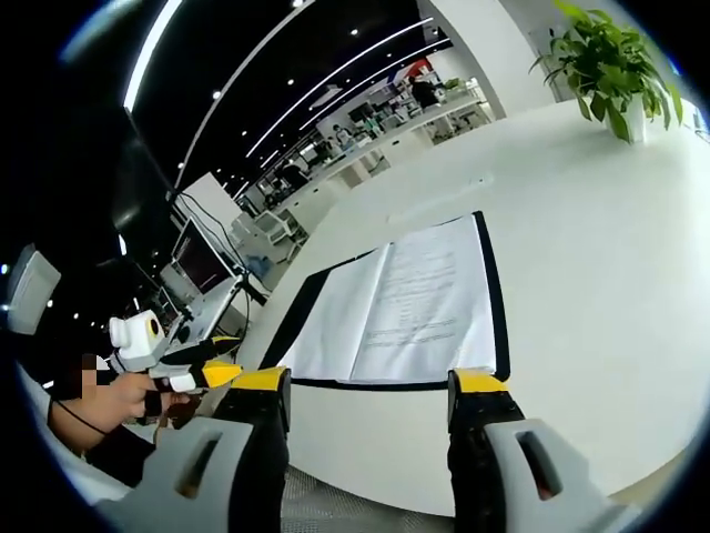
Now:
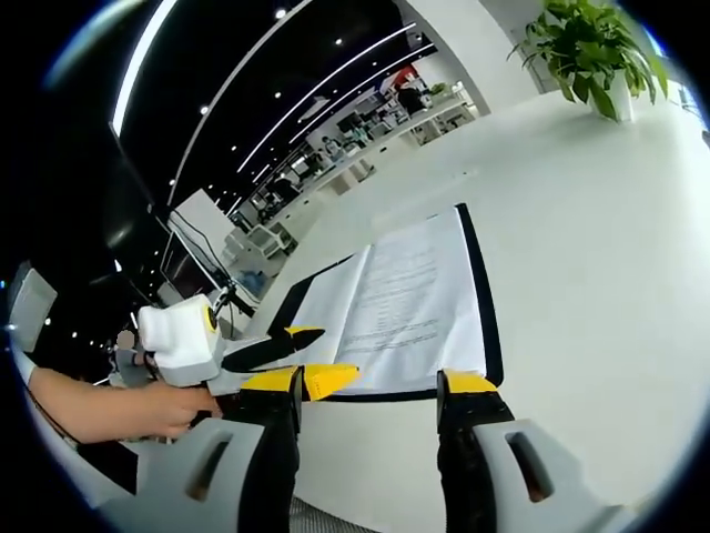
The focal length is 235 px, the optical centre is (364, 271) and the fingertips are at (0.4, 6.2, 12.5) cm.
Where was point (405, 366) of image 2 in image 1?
[427, 361]
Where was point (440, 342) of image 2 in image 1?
[458, 341]
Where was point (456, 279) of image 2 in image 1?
[473, 283]
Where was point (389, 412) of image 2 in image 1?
[410, 400]
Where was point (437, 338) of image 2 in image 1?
[455, 336]
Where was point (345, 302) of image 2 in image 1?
[366, 298]
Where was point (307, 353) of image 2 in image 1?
[328, 346]
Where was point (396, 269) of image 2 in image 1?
[417, 270]
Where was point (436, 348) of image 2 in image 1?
[454, 345]
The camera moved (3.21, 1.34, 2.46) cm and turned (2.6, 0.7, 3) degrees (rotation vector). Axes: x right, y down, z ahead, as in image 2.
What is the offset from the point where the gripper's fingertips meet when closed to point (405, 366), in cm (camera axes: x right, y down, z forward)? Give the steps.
In image 1: (427, 361)
Lens distortion: too large to triangulate
Depth by eye ≈ 21.4 cm
Right of the camera ≈ 4.0 cm
Down from the camera ≈ 9.3 cm
From the fingertips = (right, down, depth) − fingertips = (4.0, 9.3, 21.4) − (0.4, 6.2, 12.5) = (3.6, 3.1, 8.9) cm
Would the fingertips close on that exact spot? no
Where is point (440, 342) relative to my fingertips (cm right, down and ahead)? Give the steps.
In image 1: (458, 341)
Lens distortion: too large to triangulate
Depth by eye ≈ 20.6 cm
Right of the camera ≈ 7.2 cm
Down from the camera ≈ 6.7 cm
From the fingertips = (right, down, depth) − fingertips = (7.2, 6.7, 20.6) − (0.4, 6.2, 12.5) = (6.8, 0.5, 8.1) cm
Would the fingertips close on that exact spot? no
